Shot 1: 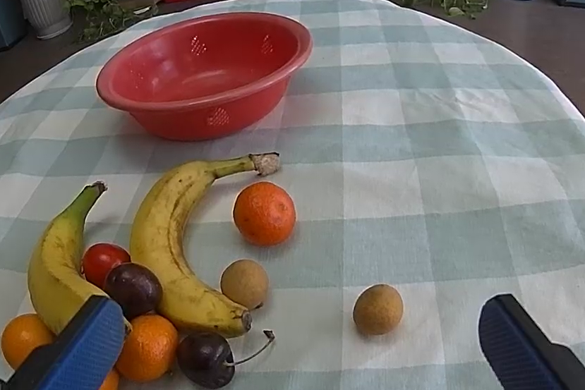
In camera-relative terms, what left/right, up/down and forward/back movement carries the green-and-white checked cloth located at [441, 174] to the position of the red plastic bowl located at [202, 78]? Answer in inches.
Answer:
left: 8.1, then up: 4.0, then forward: 5.5
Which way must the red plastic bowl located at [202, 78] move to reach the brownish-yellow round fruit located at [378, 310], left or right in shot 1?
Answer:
right
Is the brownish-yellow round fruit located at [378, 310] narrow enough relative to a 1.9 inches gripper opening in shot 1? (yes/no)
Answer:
Yes
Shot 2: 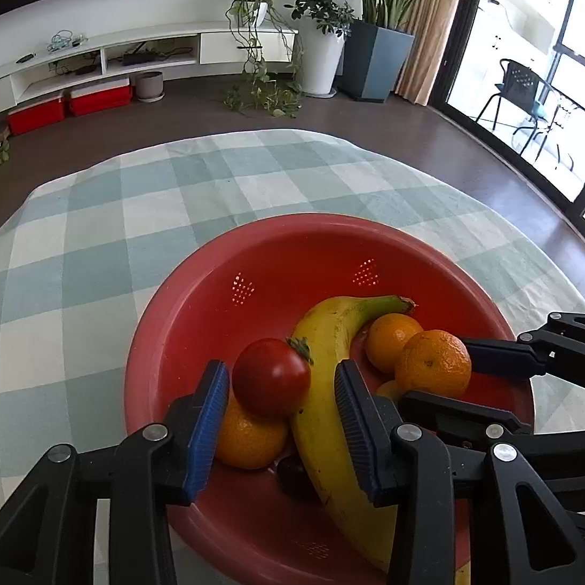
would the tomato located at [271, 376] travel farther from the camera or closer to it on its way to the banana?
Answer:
farther
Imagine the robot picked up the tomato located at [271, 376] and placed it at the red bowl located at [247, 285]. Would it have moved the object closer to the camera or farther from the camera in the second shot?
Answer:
farther
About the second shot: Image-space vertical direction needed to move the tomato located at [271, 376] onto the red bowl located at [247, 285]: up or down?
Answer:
up
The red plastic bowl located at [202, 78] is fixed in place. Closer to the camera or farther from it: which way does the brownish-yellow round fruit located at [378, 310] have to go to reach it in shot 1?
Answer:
farther
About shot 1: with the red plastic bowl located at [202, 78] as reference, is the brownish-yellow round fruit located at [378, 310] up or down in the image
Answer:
down
